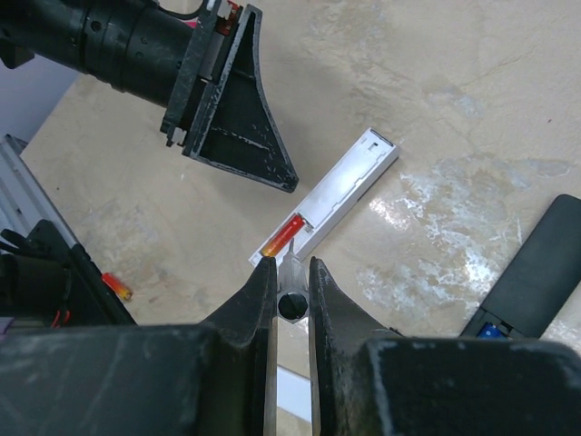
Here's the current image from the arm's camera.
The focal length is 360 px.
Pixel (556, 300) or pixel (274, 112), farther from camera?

That would be pixel (274, 112).

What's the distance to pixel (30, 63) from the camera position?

Depth: 49.5 cm.

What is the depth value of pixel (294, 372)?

Looks like 28.5 cm.

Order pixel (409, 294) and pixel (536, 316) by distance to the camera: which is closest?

The closer one is pixel (536, 316).

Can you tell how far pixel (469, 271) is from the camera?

Close to 25.6 cm.

